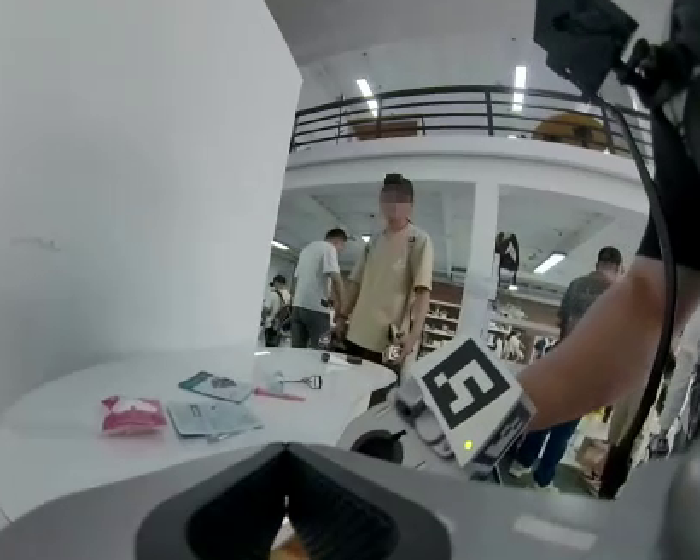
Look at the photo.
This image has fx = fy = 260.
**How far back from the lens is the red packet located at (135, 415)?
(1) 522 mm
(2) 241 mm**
(2) 241 mm

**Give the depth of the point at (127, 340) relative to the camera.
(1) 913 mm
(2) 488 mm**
(2) 488 mm

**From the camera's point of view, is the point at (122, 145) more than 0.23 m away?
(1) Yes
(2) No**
(1) Yes

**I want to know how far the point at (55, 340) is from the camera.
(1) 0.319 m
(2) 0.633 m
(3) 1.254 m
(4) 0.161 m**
(1) 0.319 m

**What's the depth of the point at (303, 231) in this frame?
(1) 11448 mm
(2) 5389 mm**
(2) 5389 mm

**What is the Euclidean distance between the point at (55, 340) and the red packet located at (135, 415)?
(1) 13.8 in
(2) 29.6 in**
(1) 13.8 in

